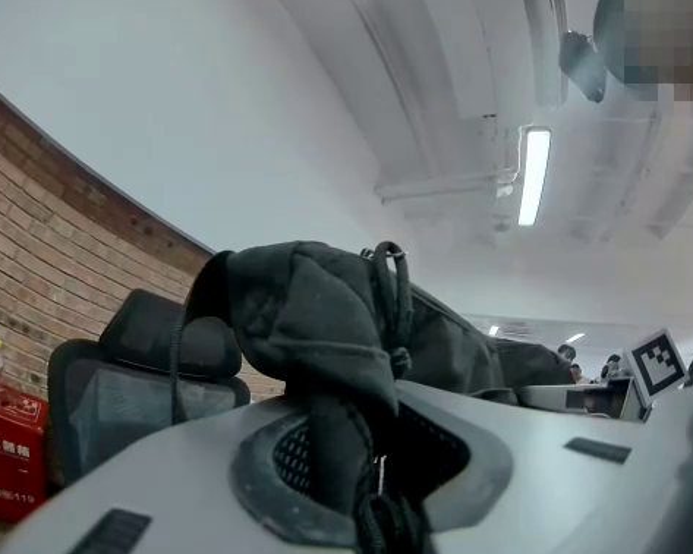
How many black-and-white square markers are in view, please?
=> Just one.
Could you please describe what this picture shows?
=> A black bag rests on a light-colored surface in an indoor room, with a mesh-backed office chair and a brick wall behind it.
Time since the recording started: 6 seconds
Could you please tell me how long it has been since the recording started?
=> 6 seconds.
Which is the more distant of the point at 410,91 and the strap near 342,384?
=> the point at 410,91
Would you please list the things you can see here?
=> I can see a black bag, an office chair, a red box, a brick wall, ceiling lights, and a black-and-white square marker.
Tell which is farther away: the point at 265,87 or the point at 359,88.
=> The point at 359,88 is the farther one.
